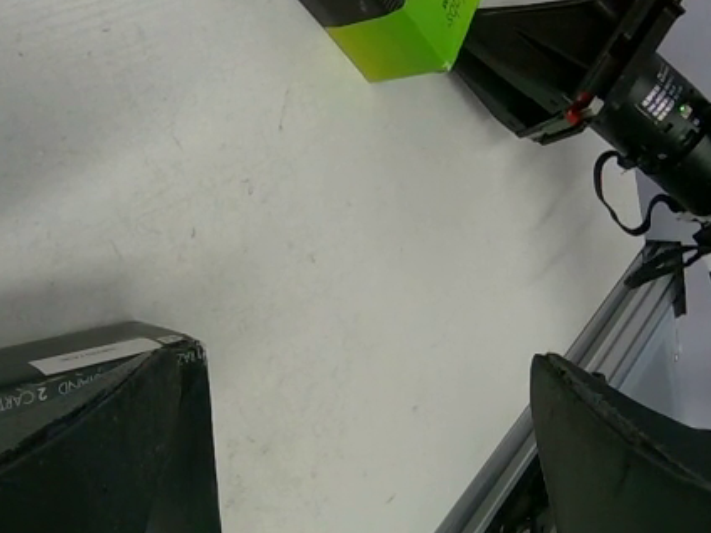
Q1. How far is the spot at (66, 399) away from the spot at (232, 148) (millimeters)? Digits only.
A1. 208

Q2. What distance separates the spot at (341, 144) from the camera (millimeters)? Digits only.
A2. 353

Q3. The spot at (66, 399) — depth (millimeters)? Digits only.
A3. 111

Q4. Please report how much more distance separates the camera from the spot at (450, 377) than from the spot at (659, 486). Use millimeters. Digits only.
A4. 361

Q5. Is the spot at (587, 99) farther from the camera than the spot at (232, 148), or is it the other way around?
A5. spot at (587, 99)

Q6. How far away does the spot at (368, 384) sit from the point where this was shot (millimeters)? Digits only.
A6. 382

